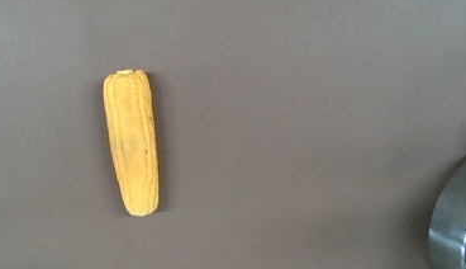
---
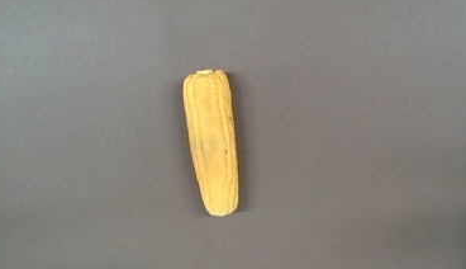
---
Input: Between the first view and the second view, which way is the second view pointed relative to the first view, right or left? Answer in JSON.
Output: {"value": "left"}
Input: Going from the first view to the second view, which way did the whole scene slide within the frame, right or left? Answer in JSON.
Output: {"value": "right"}
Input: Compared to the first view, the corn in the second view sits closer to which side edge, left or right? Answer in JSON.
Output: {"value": "right"}
